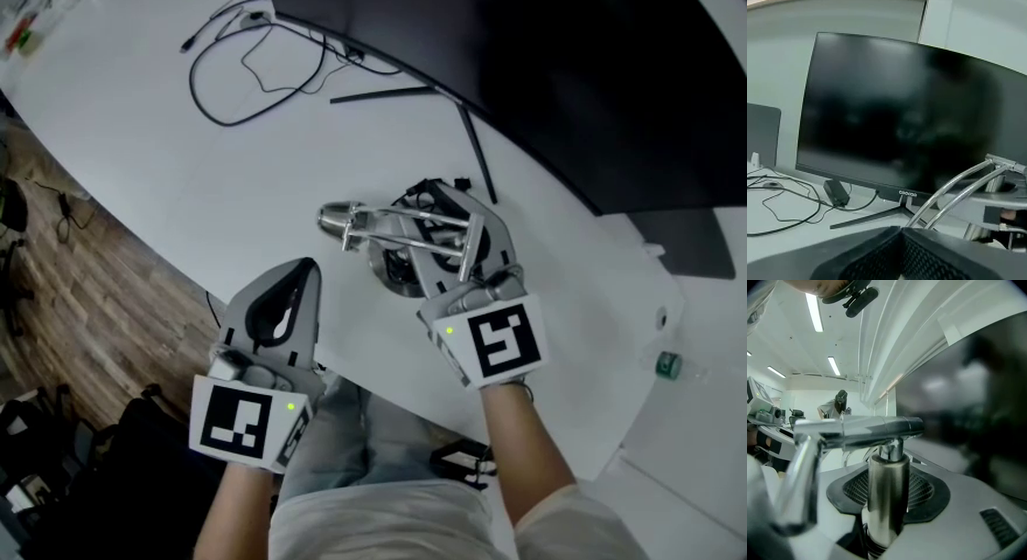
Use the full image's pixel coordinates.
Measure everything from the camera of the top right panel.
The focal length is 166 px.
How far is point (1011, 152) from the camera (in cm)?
37.9
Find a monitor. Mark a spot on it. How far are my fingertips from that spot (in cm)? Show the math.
Where the fingertips would meet: at (912, 226), depth: about 11.0 cm
Monitor: at (917, 118), depth: about 37.4 cm
Forward = object depth - fingertip depth = 37.4 - 11.0 = 26.4 cm
Right of the fingertips: about 2.9 cm
Down from the fingertips: about -12.5 cm
Total distance = sqrt(forward^2 + right^2 + down^2) = sqrt(26.4^2 + 2.9^2 + (-12.5)^2) = 29.4 cm
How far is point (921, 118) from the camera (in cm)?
37.4
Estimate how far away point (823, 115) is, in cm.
38.1
